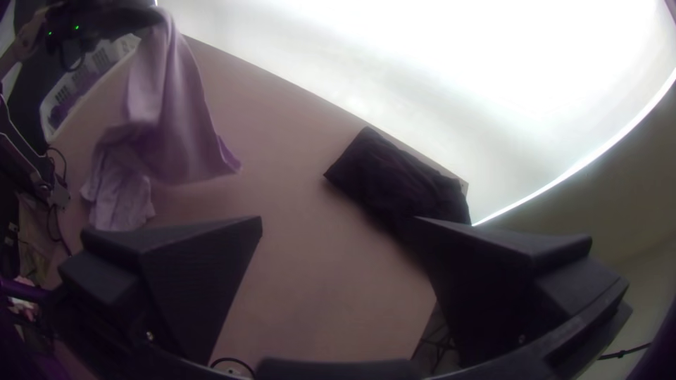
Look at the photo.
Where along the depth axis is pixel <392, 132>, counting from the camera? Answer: around 0.771 metres
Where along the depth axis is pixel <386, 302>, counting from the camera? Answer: around 0.417 metres
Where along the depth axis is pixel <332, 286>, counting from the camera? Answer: around 0.416 metres
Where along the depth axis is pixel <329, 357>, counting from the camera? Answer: around 0.343 metres
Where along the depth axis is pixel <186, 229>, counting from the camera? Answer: around 0.060 metres
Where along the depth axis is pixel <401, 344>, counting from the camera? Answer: around 0.375 metres
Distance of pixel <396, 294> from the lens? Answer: around 0.428 metres
